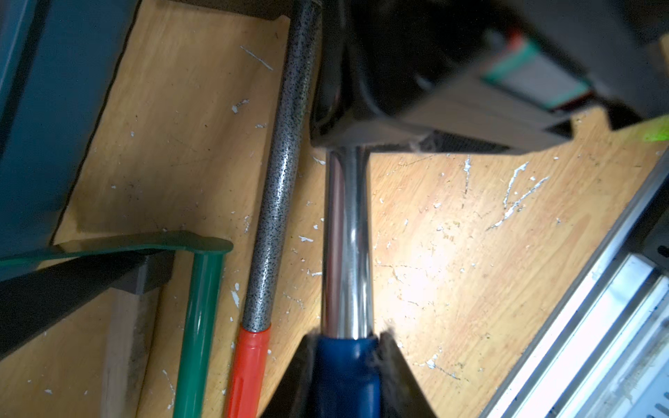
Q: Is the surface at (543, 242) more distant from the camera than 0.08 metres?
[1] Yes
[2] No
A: 1
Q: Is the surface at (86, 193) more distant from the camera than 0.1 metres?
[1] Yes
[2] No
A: 1
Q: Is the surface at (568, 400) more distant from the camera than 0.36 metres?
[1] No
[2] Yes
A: 1
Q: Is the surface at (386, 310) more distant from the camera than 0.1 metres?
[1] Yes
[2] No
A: 1
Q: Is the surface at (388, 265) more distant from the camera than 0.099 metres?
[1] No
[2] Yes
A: 2
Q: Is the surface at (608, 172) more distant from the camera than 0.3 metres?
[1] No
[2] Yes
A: 1
